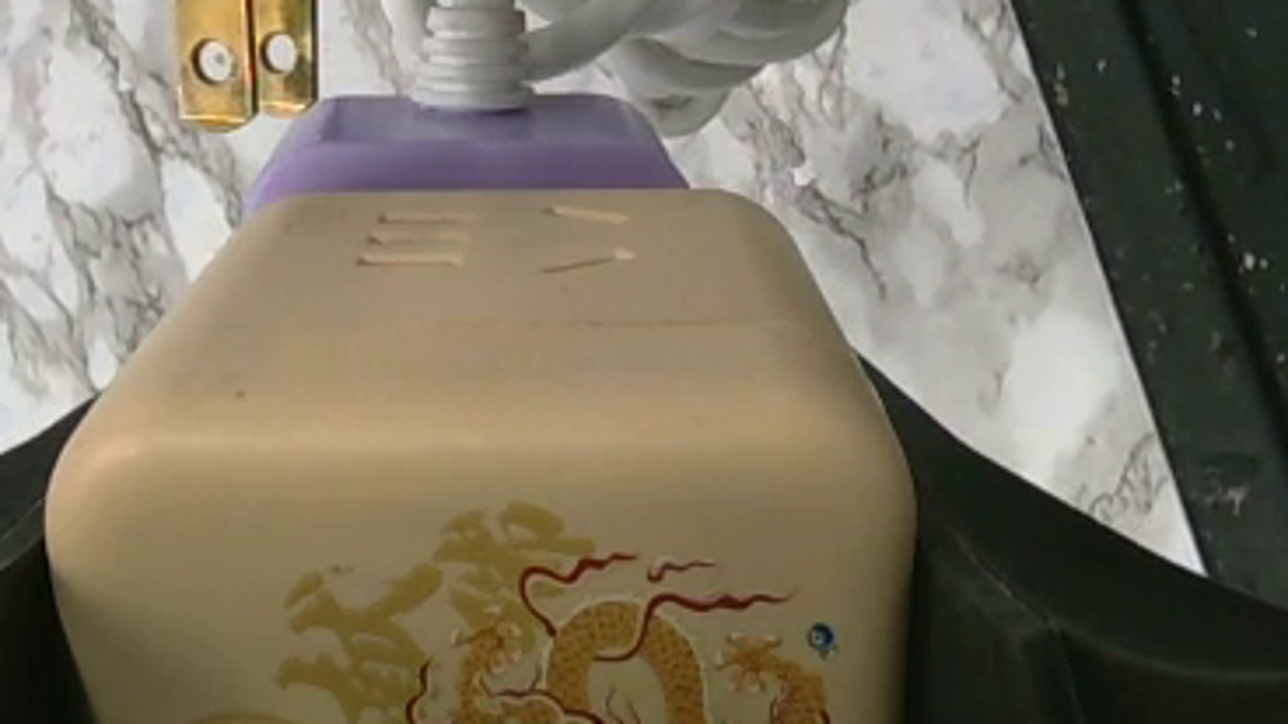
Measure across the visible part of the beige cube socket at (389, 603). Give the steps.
Actual span ~ 5.4 cm
Edge pixels: (61, 603), (904, 603)
Span in the image = 904 - 61 = 843 px
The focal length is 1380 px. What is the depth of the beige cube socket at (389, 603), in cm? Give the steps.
Depth = focal length * actual span / span in the image = 1380 * 5.4 / 843 = 8.8 cm
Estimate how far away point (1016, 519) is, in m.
0.09
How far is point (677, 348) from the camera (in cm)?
9.5
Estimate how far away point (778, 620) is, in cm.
3.4
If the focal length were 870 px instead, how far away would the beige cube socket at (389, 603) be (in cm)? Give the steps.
Depth = focal length * actual span / span in the image = 870 * 5.4 / 843 = 5.6 cm
